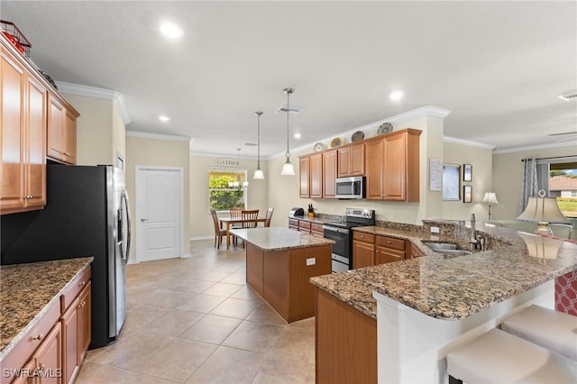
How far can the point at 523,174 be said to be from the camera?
6.32 m

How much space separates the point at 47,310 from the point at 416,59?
3.19m

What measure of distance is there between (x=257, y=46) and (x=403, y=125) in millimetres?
2776

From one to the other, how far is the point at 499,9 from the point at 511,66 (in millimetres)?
1060

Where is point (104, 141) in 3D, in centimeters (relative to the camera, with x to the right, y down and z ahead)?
(-220, -60, 313)

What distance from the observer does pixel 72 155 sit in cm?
285

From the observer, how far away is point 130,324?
2801 millimetres

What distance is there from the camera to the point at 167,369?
6.94 feet

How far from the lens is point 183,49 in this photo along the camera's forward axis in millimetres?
2189

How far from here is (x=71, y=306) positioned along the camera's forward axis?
183 cm

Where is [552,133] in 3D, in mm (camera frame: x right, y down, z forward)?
(5100, -1125, 5074)

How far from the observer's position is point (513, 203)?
648 centimetres

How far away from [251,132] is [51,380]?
4431 millimetres

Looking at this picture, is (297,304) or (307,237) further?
(307,237)

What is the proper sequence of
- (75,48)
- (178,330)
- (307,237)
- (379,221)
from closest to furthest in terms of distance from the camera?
(75,48) → (178,330) → (307,237) → (379,221)

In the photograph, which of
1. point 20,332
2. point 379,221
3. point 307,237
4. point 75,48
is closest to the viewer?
point 20,332

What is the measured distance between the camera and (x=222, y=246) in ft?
22.3

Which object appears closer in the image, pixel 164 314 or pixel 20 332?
pixel 20 332

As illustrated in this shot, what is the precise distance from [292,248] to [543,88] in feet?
11.0

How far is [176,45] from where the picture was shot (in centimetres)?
213

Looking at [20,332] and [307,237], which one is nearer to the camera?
[20,332]

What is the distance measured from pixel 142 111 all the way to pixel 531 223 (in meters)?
6.38

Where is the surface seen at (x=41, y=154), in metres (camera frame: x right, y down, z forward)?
(-1.91, -0.29, 2.03)
